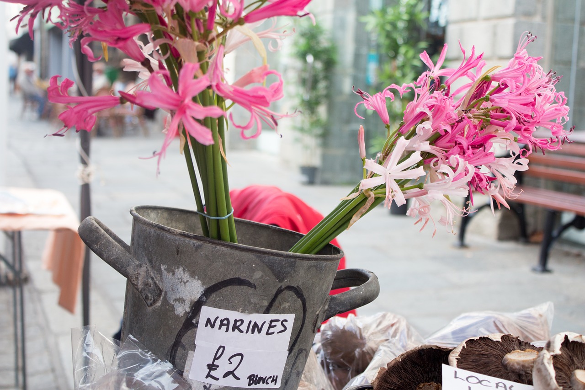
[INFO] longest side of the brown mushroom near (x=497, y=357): 10.7 cm
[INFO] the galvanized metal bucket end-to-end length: 35.8 cm
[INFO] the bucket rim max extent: 25.6 cm
